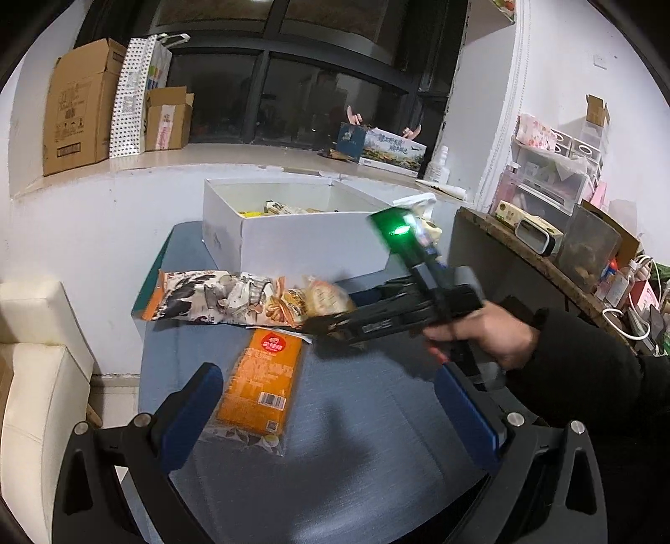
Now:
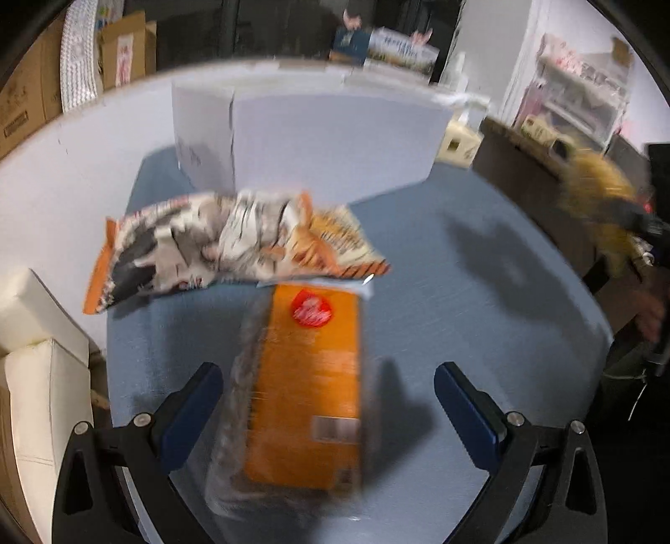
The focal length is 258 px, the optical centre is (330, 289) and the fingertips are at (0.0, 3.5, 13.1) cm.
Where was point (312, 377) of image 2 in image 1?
[266, 374]
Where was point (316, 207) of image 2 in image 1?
[287, 287]
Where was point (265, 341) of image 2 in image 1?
[244, 354]
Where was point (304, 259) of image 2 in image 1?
[273, 315]
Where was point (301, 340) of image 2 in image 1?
[264, 356]
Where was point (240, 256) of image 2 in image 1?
[238, 308]
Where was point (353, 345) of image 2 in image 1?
[293, 363]
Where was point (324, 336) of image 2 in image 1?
[277, 357]
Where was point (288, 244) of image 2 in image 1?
[265, 305]
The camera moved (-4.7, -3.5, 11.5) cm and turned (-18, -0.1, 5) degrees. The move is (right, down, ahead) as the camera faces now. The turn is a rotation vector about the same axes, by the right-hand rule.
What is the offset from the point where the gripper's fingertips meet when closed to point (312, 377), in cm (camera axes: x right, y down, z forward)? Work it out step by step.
In image 1: (266, 374)
Lens distortion: small
With the camera's turn undone = (266, 374) rotated by (18, 0.1, -5) degrees = (274, 295)
Disparity in y = 295 - 377 = -82 px
Pixels from centre = 295 - 289 = 6 px
Depth = (focal length × move down - pixels from centre × move ahead) / disparity = (258 × (-3.5) - 6 × 11.5) / (-82) = (-903 - 69) / (-82) = -972 / (-82) = 11.9 cm
Right of the camera ≈ -0.9 cm
Down from the camera ≈ 4.2 cm
Offset = (right, down, depth) - fingertips = (-0.9, 4.2, 11.9) - (0.0, 3.5, 13.1) = (-0.9, 0.7, -1.2) cm
Between the fingers? yes
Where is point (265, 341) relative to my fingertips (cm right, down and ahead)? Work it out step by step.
In image 1: (244, 354)
Lens distortion: small
With the camera's turn undone = (244, 354) rotated by (18, 0.1, -5) degrees = (250, 279)
Disparity in y = 279 - 341 = -62 px
Pixels from centre = 279 - 289 = -10 px
Depth = (focal length × move down - pixels from centre × move ahead) / disparity = (258 × (-3.5) - (-10) × 11.5) / (-62) = (-903 - (-115)) / (-62) = -788 / (-62) = 12.7 cm
Right of the camera ≈ -3.3 cm
Down from the camera ≈ 2.7 cm
Offset = (right, down, depth) - fingertips = (-3.3, 2.7, 12.7) - (0.0, 3.5, 13.1) = (-3.3, -0.8, -0.4) cm
Between the fingers? maybe
